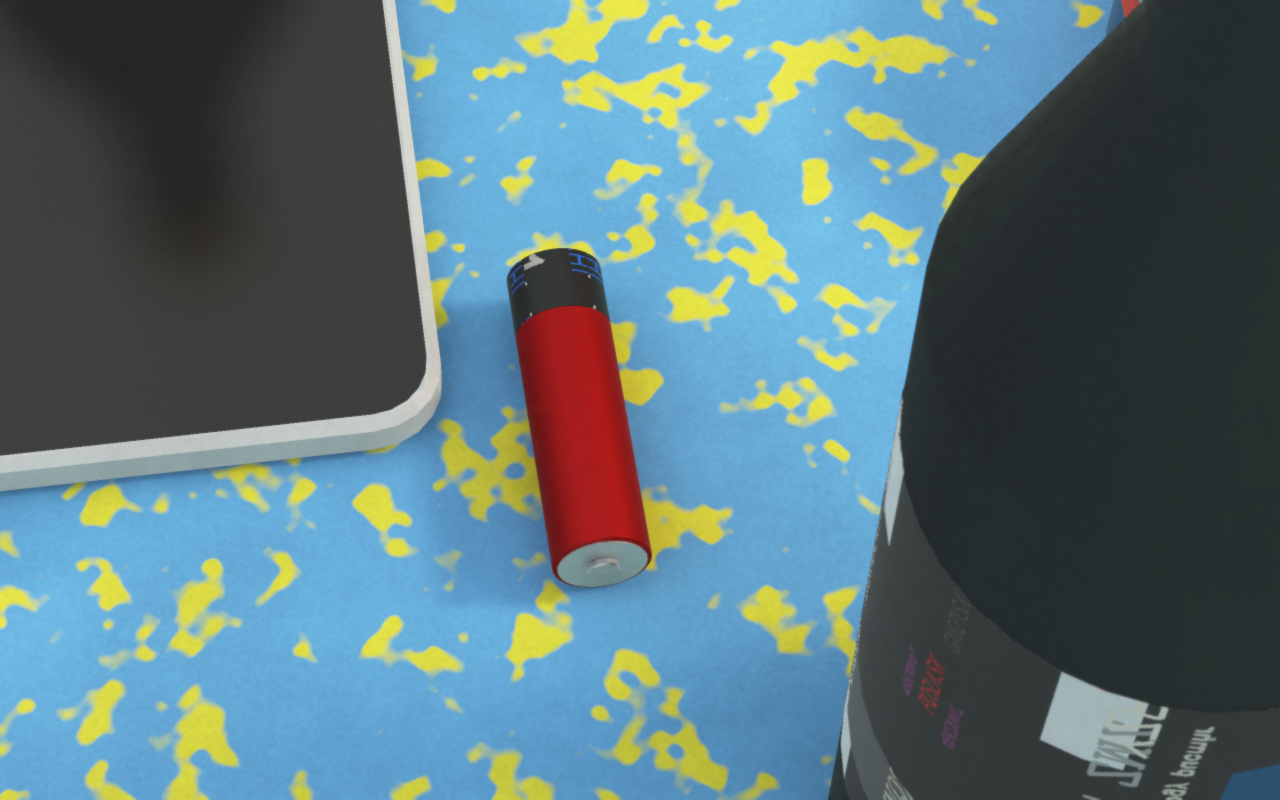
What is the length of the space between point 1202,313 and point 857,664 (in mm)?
105

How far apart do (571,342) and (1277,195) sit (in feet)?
0.647

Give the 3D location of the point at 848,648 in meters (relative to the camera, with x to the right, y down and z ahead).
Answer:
(0.030, 0.035, 0.415)

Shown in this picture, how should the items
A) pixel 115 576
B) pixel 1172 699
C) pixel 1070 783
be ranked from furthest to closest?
1. pixel 115 576
2. pixel 1070 783
3. pixel 1172 699

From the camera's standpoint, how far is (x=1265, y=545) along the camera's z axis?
0.260 metres

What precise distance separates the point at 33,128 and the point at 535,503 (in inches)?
3.90

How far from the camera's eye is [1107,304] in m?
0.253

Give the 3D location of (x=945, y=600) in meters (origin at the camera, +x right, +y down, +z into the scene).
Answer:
(0.031, 0.020, 0.295)

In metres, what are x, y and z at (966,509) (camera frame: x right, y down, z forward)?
(0.031, 0.010, 0.280)

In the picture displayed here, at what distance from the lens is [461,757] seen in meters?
0.405

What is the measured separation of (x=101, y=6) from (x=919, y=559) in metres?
0.215

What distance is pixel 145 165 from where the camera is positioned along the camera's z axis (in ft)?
1.465

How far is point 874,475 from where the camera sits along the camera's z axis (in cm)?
43.0

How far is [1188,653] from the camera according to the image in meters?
0.275

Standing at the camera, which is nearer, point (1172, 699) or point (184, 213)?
point (1172, 699)

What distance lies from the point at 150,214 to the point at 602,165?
7.1 cm

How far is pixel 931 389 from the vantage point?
279 mm

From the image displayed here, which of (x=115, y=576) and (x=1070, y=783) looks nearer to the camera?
(x=1070, y=783)

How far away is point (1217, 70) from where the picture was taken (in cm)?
23.2

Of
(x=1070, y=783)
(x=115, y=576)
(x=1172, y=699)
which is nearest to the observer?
(x=1172, y=699)

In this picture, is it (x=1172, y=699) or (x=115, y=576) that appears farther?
(x=115, y=576)

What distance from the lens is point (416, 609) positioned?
417mm

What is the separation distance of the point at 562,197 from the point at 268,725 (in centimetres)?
9.9
